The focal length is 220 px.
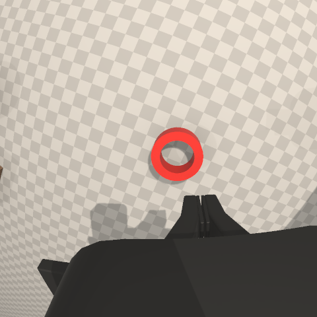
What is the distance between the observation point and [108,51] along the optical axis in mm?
195

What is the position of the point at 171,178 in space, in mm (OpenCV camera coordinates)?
(12, 19, 214)

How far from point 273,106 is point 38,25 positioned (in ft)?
0.86

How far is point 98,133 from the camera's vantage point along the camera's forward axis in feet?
0.74

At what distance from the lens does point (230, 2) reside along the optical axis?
16.8 centimetres

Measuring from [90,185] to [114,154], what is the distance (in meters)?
0.05

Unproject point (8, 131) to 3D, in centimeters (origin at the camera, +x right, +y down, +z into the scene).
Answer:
(-18.5, -3.2, 23.4)

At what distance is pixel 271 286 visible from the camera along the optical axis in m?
0.03

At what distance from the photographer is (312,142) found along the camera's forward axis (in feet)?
0.68

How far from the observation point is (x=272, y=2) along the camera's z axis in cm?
16.1

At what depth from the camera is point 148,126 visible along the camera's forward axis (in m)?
0.22

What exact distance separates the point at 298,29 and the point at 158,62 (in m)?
0.15

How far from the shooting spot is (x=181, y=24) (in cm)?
18.1

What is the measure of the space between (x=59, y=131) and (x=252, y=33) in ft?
0.73

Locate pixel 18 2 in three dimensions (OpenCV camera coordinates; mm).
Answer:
(-165, -176, 179)

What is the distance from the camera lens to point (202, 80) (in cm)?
19.7
